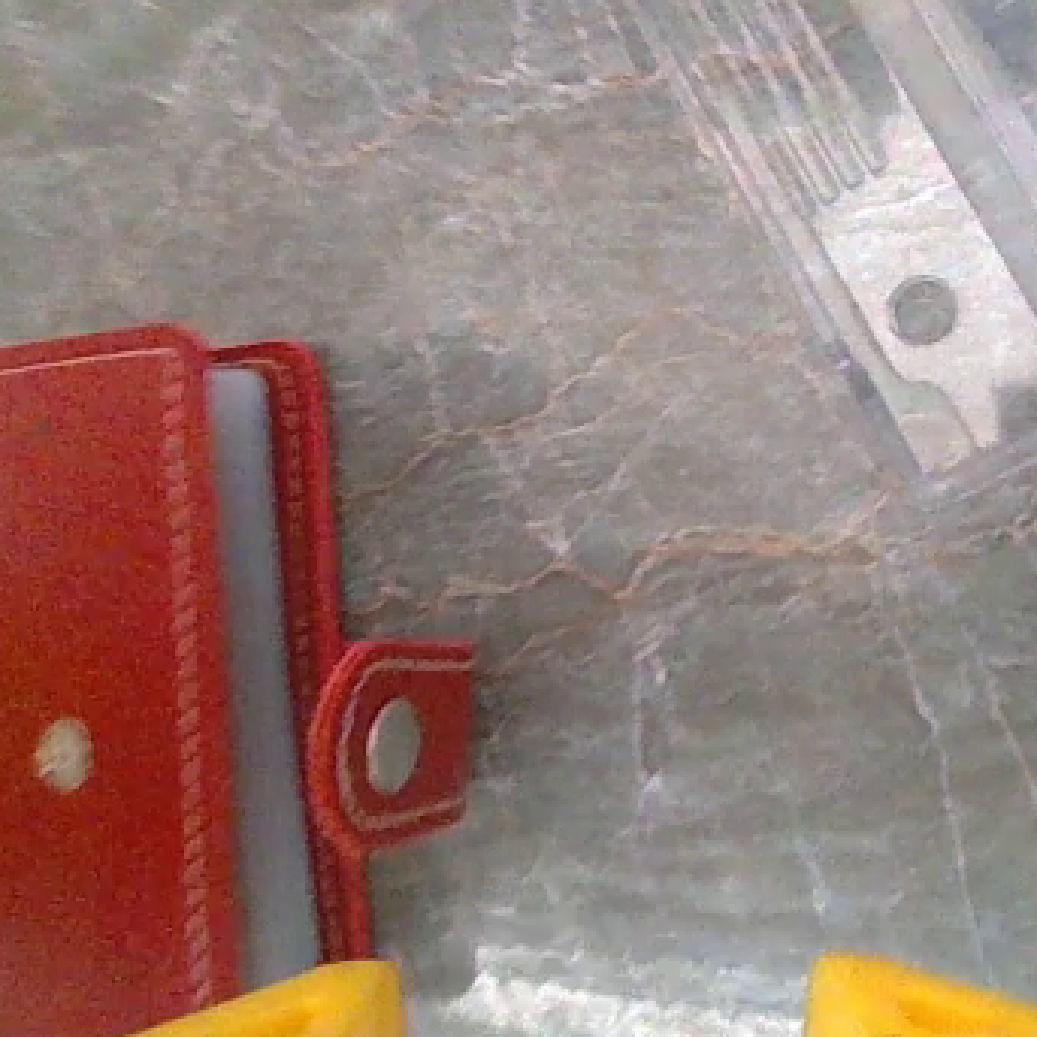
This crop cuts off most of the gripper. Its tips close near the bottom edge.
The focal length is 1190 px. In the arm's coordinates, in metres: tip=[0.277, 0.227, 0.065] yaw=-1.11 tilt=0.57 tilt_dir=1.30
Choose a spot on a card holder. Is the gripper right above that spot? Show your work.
Card holder: pixel (43, 669)
Where the gripper would land: (784, 831)
Offset right in the image ~ -0.091 m
Offset up in the image ~ 0.016 m
Image right, in the arm's axes = (cos(yaw), sin(yaw)) = (cos(-1.11), sin(-1.11)) = (0.445, -0.896)
Image up, in the arm's axes = (-sin(yaw), cos(yaw)) = (0.896, 0.445)
Move = offset right * image right + offset up * image up = -0.091 * (0.445, -0.896) + 0.016 * (0.896, 0.445) = (-0.026, 0.089) m
New position = tip + move = (0.277, 0.227) + (-0.026, 0.089) = (0.251, 0.316) m
Distance to move = sqrt((-0.026)**2 + 0.089**2) = 0.093 m
Lined up (within 0.02 m)? 0.093 >= 0.02, so no
